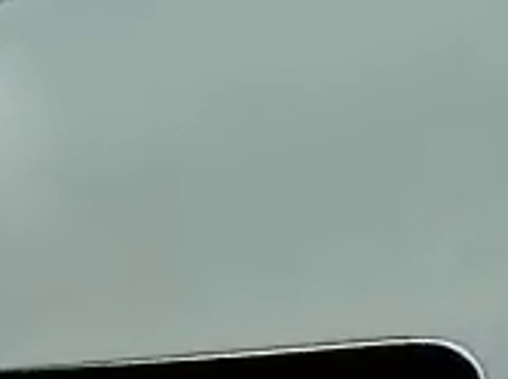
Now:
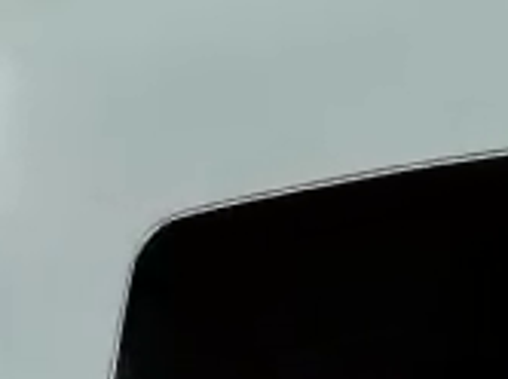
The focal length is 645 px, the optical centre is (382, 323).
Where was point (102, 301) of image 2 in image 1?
out of view
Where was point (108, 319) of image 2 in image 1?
out of view
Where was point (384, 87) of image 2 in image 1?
[68, 265]
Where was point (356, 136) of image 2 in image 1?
[40, 315]
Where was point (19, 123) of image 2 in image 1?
out of view
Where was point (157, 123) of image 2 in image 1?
out of view
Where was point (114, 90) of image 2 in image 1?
out of view
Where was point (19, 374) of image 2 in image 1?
out of view
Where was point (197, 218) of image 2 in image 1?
out of view
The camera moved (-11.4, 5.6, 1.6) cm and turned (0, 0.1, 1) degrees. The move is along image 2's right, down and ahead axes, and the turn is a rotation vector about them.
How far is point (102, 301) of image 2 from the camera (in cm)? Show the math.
Same point in image 1: out of view, so can't triangulate
Depth ~ 19.9 cm
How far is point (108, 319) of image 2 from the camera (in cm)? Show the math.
Same point in image 1: out of view, so can't triangulate
Depth ~ 19.5 cm
